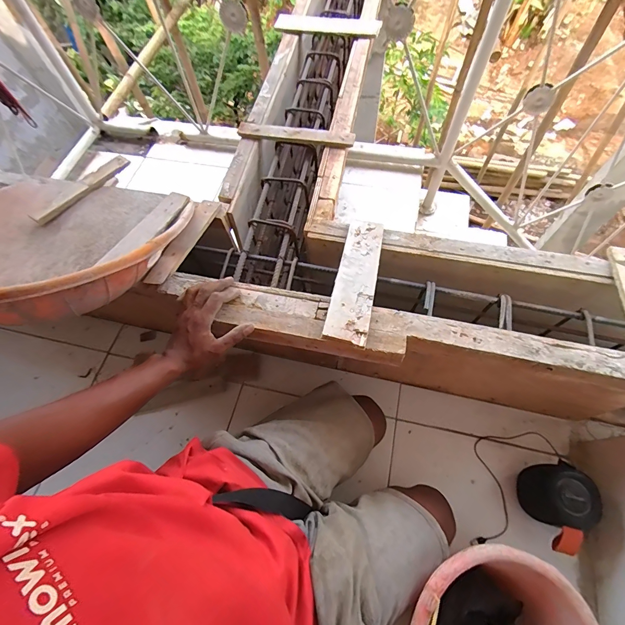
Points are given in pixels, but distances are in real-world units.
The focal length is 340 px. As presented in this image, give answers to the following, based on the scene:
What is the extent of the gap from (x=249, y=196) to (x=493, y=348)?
64.1 cm

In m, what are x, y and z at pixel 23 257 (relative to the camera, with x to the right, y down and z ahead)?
(-0.545, -0.103, 0.636)

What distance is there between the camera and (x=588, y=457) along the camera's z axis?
0.73 metres

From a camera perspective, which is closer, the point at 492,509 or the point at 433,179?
the point at 492,509

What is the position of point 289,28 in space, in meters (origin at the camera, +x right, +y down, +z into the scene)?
(-0.069, -0.846, 1.005)

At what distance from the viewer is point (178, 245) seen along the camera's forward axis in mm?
658

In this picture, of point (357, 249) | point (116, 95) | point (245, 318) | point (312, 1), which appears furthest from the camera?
point (116, 95)

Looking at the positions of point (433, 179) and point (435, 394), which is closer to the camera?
point (435, 394)

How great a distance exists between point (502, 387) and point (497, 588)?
366 millimetres

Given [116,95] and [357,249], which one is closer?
[357,249]

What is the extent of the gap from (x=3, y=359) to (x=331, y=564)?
1027 millimetres

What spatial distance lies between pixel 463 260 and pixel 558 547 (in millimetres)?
568

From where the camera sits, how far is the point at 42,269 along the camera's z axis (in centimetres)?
63.4

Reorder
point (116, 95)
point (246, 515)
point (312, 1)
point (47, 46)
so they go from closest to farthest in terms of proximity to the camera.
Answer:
point (246, 515) → point (312, 1) → point (47, 46) → point (116, 95)

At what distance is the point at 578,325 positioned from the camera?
693 mm

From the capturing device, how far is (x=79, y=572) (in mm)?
201

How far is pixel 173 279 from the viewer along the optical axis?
2.078ft

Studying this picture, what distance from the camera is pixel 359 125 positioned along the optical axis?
245.6 cm

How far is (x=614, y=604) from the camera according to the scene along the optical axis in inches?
23.87

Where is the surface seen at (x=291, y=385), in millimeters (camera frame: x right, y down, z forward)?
(-54, 190, 881)

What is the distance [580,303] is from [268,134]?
0.78 meters

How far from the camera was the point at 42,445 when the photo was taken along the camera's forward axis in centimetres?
38.8

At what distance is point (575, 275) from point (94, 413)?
81.8 cm
